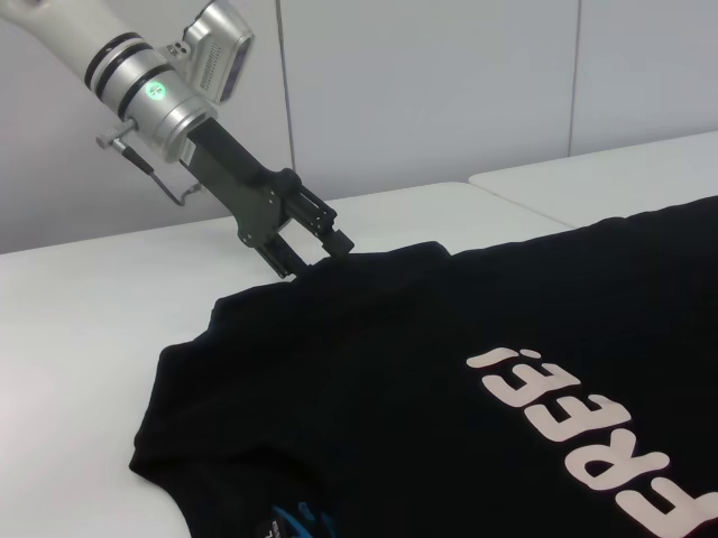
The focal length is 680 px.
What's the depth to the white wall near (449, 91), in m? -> approx. 0.860 m
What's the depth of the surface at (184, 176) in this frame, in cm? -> approx. 78.9 cm
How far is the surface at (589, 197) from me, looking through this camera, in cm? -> approx. 77.4 cm
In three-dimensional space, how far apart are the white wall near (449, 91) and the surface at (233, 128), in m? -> approx. 0.275 m
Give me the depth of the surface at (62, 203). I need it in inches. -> approx. 29.8 in
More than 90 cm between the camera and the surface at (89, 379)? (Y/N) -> N
